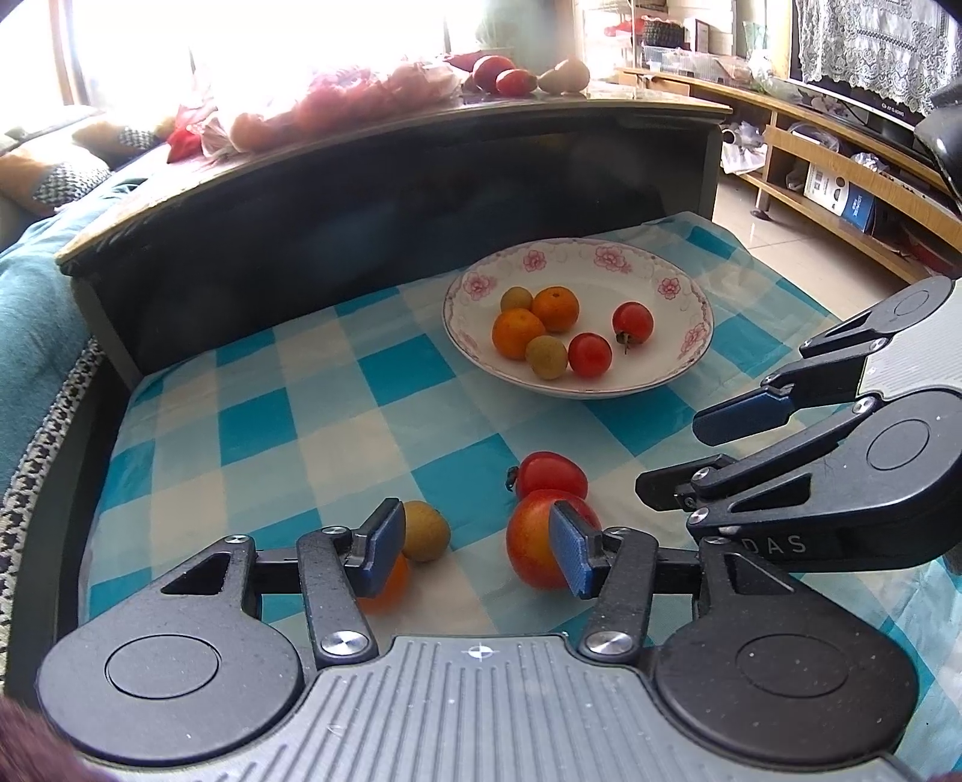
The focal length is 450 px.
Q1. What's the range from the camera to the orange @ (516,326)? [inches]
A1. Roughly 10.6 inches.

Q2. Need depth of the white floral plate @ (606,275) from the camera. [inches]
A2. 13.1 inches or so.

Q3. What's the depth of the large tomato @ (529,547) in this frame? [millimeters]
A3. I'd estimate 166 millimeters.

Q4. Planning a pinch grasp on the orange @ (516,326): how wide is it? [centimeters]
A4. I'd estimate 3.2 centimeters.

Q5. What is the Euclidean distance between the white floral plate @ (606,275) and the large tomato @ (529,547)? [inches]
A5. ~9.6 inches

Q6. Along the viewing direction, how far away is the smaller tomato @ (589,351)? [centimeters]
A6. I'd estimate 25.3 centimeters.

